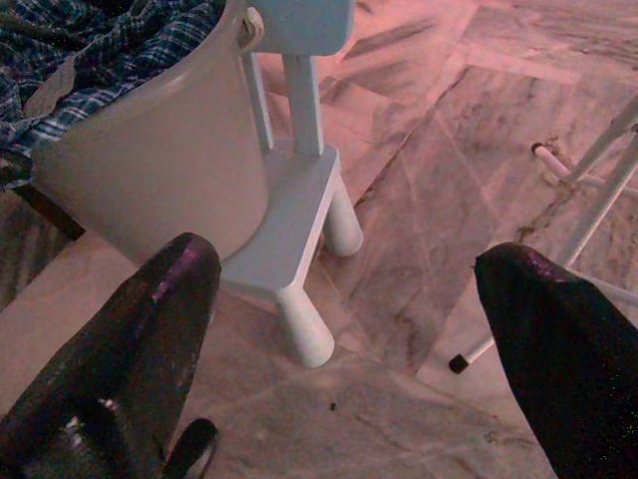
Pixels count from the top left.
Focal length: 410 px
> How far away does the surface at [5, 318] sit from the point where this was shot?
Approx. 92.0 centimeters
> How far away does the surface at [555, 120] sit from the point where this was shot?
Approx. 102.6 centimeters
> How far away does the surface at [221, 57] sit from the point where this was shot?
Approx. 36.7 centimeters
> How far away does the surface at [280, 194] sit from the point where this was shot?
Approx. 65.2 centimeters
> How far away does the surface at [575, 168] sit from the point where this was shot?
Approx. 71.7 centimeters
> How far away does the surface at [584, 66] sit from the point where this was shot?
Approx. 111.9 centimeters
